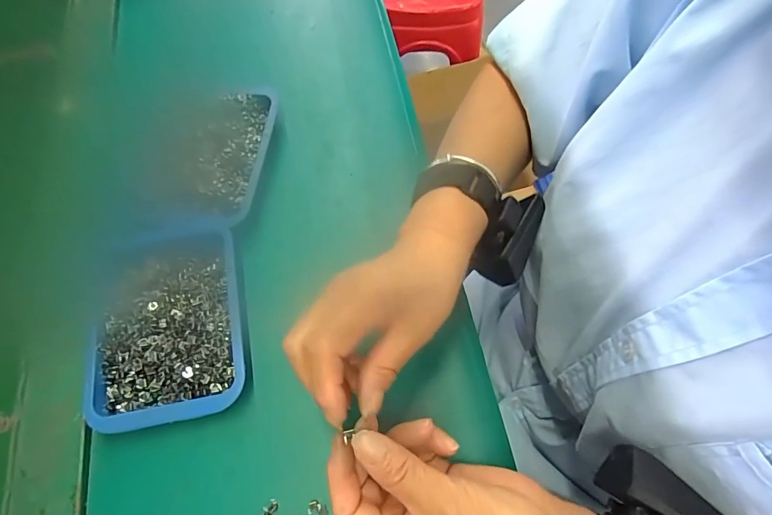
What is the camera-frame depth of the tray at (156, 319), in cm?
32.4
